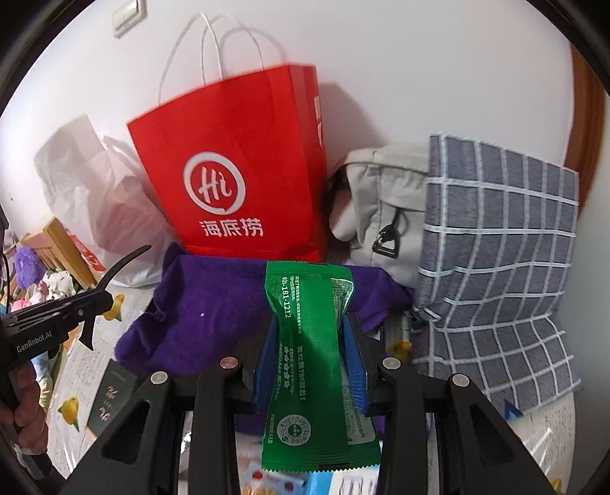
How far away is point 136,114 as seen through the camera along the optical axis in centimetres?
28.9

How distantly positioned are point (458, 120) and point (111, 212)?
0.536 meters

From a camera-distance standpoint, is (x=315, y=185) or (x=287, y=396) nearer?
(x=287, y=396)

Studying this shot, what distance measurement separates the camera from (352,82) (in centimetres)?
24.9

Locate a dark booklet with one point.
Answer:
(110, 395)

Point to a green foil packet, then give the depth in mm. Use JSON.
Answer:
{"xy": [305, 361], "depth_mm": 103}

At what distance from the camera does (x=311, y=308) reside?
0.122 m

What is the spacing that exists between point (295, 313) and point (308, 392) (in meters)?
0.042

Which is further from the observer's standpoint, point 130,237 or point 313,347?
point 130,237

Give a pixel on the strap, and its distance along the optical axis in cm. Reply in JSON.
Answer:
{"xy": [395, 223], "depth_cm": 25.7}

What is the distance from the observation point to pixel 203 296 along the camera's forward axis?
1.089 ft

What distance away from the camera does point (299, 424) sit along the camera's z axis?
8.2cm

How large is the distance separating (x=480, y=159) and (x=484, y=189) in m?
0.028

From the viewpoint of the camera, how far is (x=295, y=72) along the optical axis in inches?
6.75

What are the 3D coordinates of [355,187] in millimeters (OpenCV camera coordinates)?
(51, -81, 252)

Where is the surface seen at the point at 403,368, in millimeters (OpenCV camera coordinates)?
(33, 39, 73)

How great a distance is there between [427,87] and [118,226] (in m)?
0.496

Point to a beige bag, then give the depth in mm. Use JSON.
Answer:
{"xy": [381, 190], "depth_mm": 245}

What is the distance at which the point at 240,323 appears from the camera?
0.962ft

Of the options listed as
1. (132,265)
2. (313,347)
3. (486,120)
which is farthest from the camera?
(132,265)

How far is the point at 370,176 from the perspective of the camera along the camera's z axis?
240 millimetres

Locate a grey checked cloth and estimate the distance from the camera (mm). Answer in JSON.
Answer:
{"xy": [495, 248], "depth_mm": 182}
